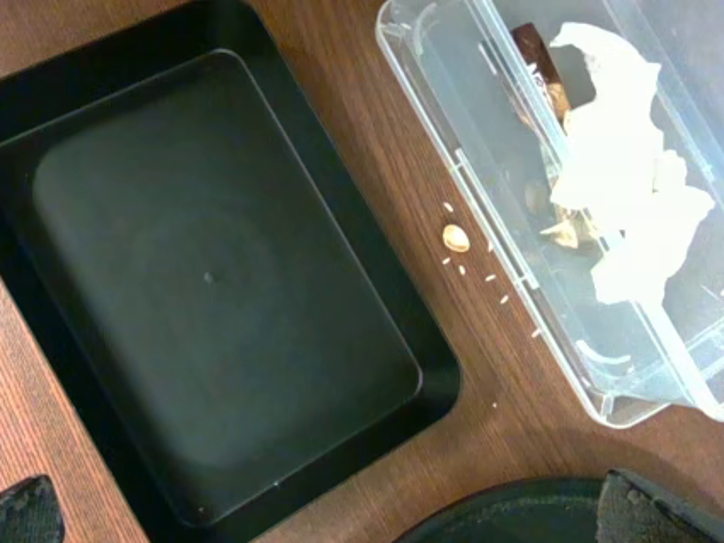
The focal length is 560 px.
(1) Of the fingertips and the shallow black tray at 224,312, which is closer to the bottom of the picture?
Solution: the fingertips
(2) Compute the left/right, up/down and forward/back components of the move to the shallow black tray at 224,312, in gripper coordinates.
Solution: left: 6.5 cm / down: 7.6 cm / forward: 22.4 cm
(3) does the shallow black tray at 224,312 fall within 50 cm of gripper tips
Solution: yes
